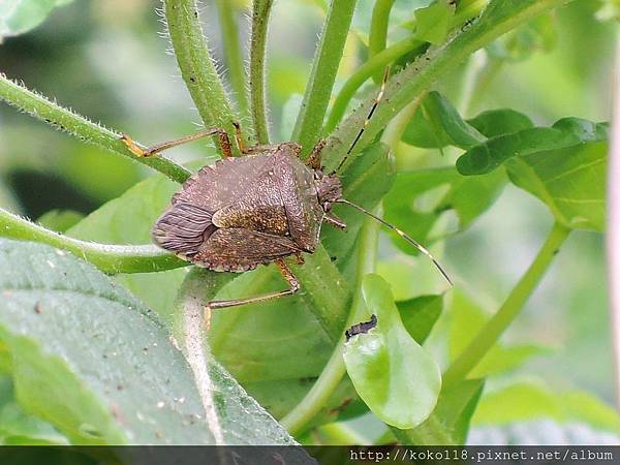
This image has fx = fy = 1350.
depth of the small green leaflet near (392, 363) (millimetres):
108
distance from camera to the green plant stem near (336, 359) (millimetres):
113
the surface at (143, 372) depth value (millimetres):
96
viewer distance to the surface at (434, 178) (millimetres):
132
the surface at (359, 249) z-depth (millimetres):
120
sensor-to-surface at (153, 190) distance (millimetres):
131
